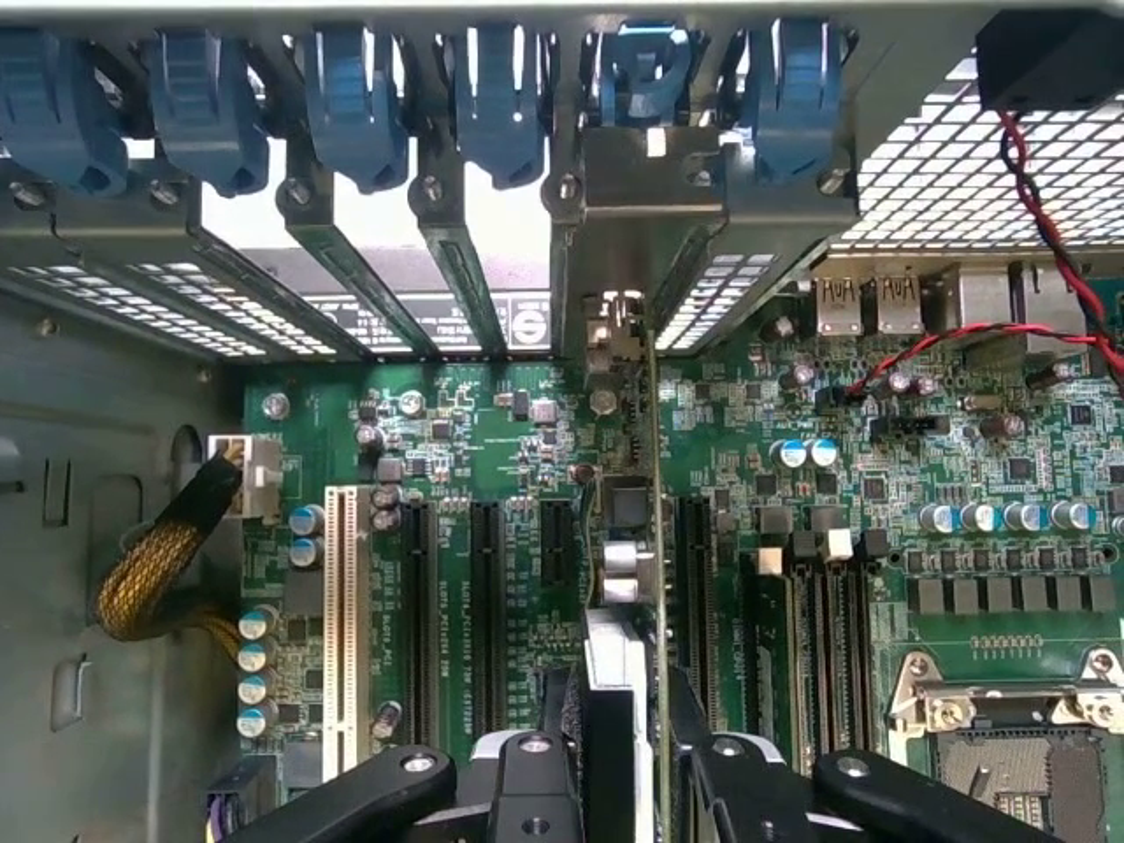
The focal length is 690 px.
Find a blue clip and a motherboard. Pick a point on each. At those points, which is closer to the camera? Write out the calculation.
Blue clip: at (60, 127), depth ≈ 9.1 cm
Motherboard: at (891, 575), depth ≈ 21.0 cm
Comparison: 9.1 < 21.0
Closer: blue clip
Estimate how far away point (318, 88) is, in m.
0.09
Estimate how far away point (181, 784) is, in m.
0.18
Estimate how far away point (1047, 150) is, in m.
0.13
